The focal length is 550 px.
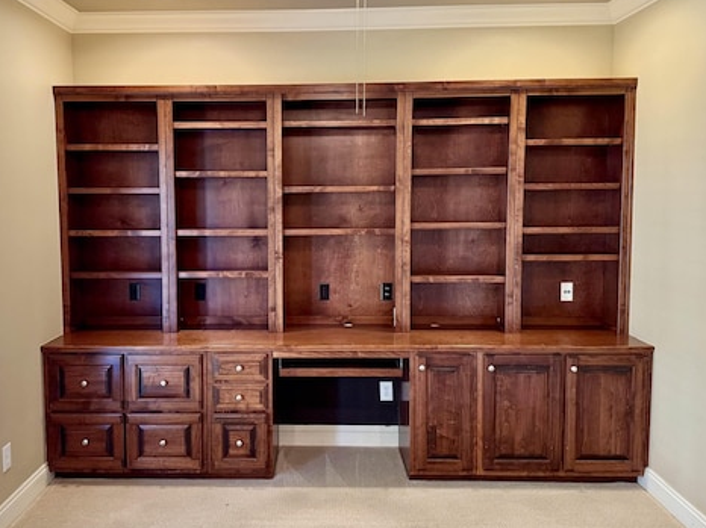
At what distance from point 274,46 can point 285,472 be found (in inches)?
104

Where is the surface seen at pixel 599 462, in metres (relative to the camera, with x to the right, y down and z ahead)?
(1.36, 1.10, 3.27)

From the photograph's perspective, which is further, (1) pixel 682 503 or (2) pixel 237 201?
(2) pixel 237 201

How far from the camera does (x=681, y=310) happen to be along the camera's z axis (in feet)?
9.73

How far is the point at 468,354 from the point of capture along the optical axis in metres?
3.18

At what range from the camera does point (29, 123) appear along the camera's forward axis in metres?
2.83

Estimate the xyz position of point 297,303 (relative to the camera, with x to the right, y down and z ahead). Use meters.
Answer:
(-0.37, 0.26, 3.66)

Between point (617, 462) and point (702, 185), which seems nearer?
point (702, 185)

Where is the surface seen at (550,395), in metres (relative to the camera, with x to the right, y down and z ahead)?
(1.09, 0.73, 3.22)

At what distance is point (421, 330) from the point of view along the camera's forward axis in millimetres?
3525

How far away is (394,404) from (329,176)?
1583mm

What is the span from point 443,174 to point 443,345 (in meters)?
1.06

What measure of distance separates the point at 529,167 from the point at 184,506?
286 cm

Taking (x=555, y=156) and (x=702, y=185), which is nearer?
(x=702, y=185)

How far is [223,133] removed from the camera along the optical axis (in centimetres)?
352

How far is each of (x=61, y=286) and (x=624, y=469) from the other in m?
3.43

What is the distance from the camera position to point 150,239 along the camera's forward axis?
353 cm

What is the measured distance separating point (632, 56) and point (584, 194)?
84 cm

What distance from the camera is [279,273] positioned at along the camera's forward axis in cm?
336

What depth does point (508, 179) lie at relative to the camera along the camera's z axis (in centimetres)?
337

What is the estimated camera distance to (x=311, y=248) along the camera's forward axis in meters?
3.64
